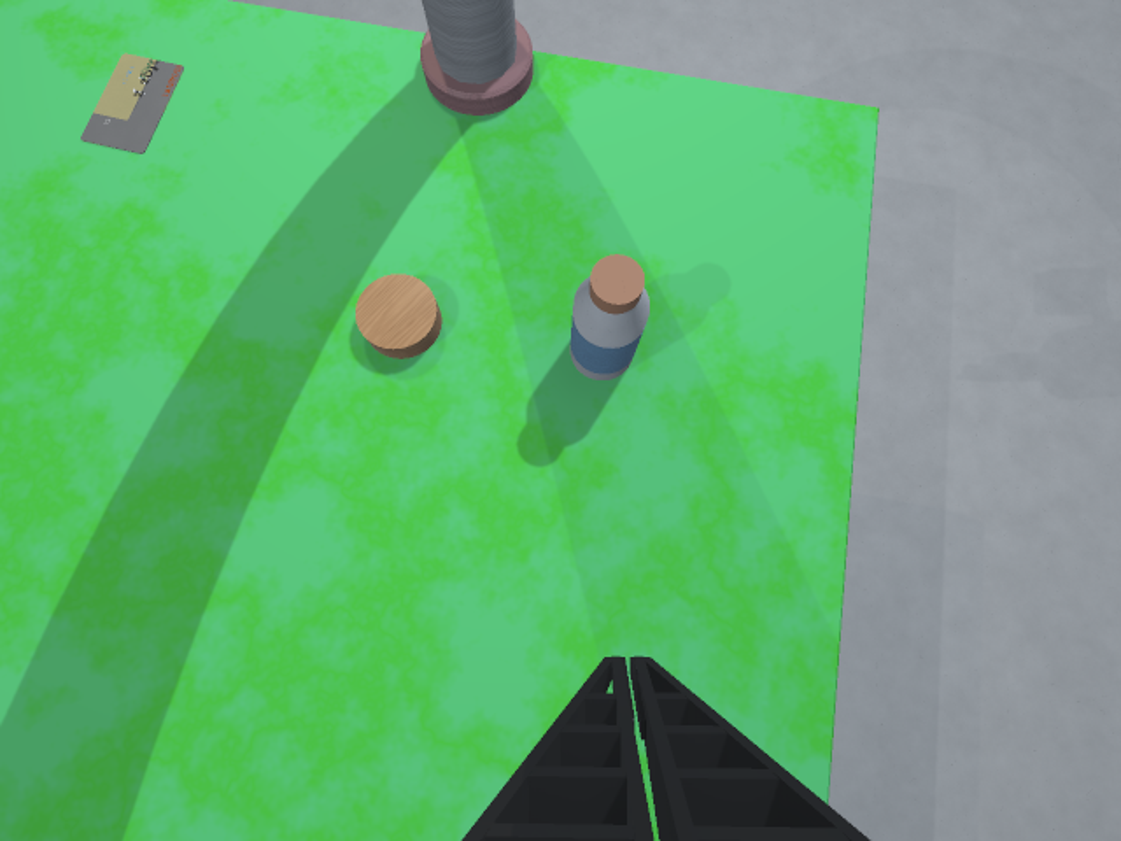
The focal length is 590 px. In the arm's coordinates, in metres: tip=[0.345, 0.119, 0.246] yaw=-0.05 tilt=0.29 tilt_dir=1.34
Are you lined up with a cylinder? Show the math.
Cylinder: pixel (398, 316)
Going straight down, the gripper lands at: (581, 600)
Offset right in the picture ≈ -0.126 m
Offset up in the picture ≈ 0.193 m
Picture right, in the arm's axes = (cos(yaw), sin(yaw)) = (cos(-0.05), sin(-0.05)) = (0.999, -0.050)
Picture up, in the arm's axes = (-sin(yaw), cos(yaw)) = (0.050, 0.999)
Move = offset right * picture right + offset up * picture up = -0.126 * (0.999, -0.050) + 0.193 * (0.050, 0.999) = (-0.116, 0.199) m
Goal = tip + move = (0.345, 0.119) + (-0.116, 0.199) = (0.229, 0.318) m
Distance to move = sqrt((-0.116)^2 + 0.199^2) = 0.230 m
Lined up (within 0.02 m)? 0.230 >= 0.02, so no
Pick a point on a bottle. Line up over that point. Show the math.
Bottle: pixel (608, 318)
Going straight down, the gripper lands at: (581, 600)
Offset right in the picture ≈ 0.014 m
Offset up in the picture ≈ 0.160 m
Picture right, in the arm's axes = (cos(yaw), sin(yaw)) = (cos(-0.05), sin(-0.05)) = (0.999, -0.050)
Picture up, in the arm's axes = (-sin(yaw), cos(yaw)) = (0.050, 0.999)
Move = offset right * picture right + offset up * picture up = 0.014 * (0.999, -0.050) + 0.160 * (0.050, 0.999) = (0.022, 0.159) m
Goal = tip + move = (0.345, 0.119) + (0.022, 0.159) = (0.367, 0.278) m
Distance to move = sqrt(0.022^2 + 0.159^2) = 0.161 m
Lined up before the move (within 0.02 m)? 0.161 >= 0.02, so no
